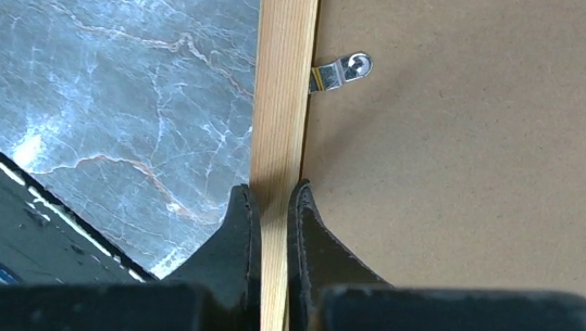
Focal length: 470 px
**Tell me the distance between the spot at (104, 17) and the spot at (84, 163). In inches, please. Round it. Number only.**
3

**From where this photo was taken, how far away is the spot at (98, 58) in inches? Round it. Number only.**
8

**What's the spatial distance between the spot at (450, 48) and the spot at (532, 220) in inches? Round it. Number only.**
3

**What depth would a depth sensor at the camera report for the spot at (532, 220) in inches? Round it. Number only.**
8

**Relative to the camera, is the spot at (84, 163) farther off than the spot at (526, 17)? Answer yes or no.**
Yes.

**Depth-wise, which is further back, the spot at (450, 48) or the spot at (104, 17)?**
spot at (104, 17)

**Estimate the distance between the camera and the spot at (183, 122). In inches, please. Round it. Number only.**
8

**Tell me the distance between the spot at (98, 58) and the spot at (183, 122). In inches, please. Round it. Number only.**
2

